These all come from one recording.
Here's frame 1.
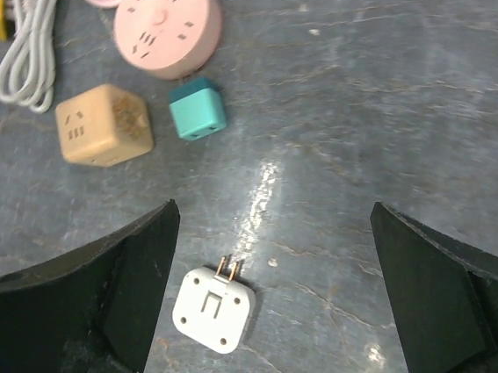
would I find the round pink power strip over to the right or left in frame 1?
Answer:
left
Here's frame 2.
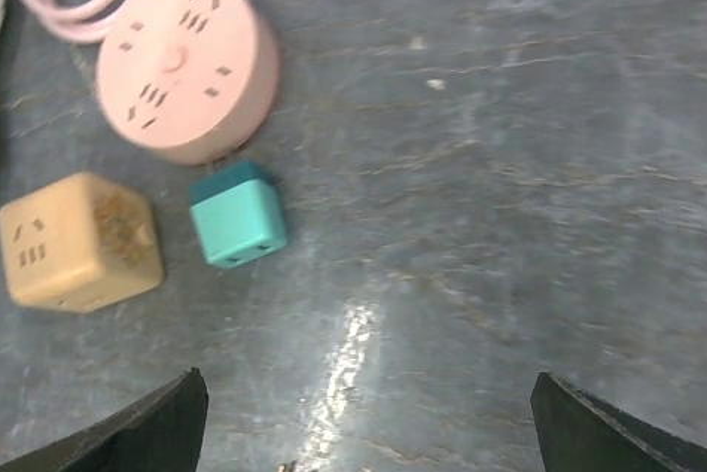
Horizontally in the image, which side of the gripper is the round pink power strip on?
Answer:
left
